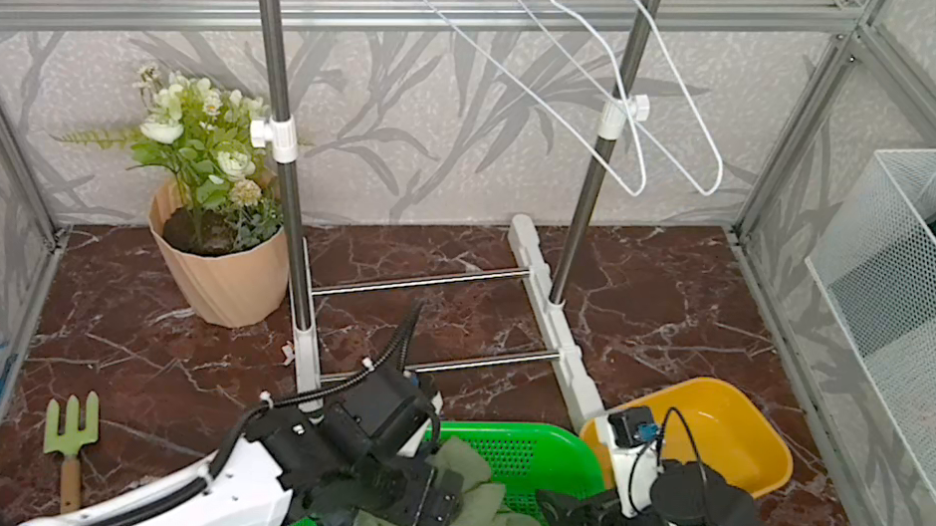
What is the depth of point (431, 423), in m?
0.638
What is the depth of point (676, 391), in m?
0.958
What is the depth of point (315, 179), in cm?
120.3
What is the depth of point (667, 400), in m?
0.949
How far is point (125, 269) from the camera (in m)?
1.181
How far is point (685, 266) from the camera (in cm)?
118.6
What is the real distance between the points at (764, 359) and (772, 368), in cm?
1.6
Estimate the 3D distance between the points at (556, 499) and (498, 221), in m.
0.660
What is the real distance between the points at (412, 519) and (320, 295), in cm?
49.5
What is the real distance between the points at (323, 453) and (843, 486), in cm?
79.6
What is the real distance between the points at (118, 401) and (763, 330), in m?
0.953
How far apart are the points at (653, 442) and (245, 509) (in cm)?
34.5
